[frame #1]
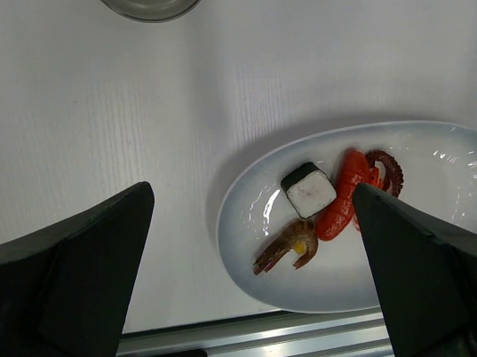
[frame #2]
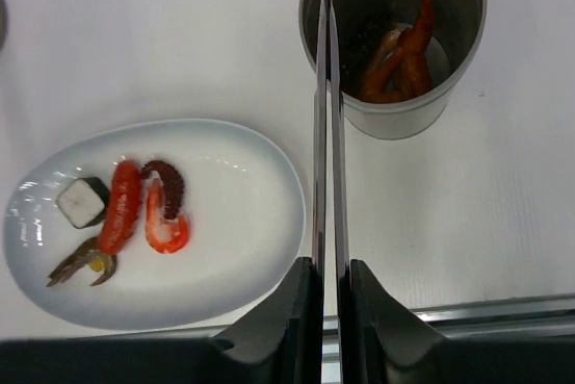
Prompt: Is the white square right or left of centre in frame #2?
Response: Left.

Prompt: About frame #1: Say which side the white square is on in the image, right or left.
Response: Right.

